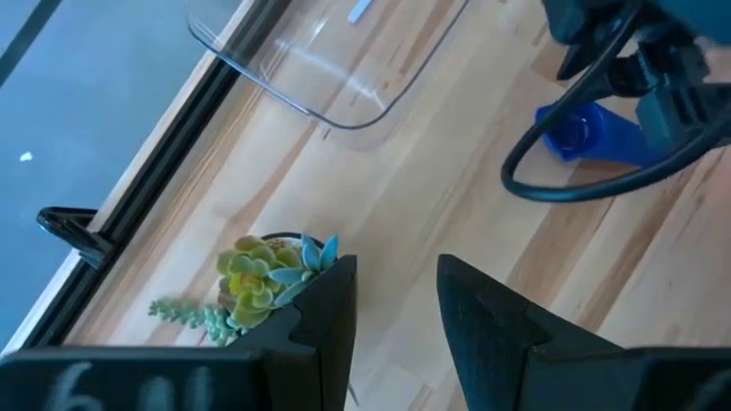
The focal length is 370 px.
Of the surface at <324, 118> and the plant seen at <265, 274>, which has the smaller depth?
The plant seen at <265, 274> is nearer the lens.
Taking 30 inches as the threshold, is the surface at <677, 216> beyond it from the camera?
no
How far into the scene is the surface at <505, 147>, counting from the camera?
Somewhere near 13.5 inches.
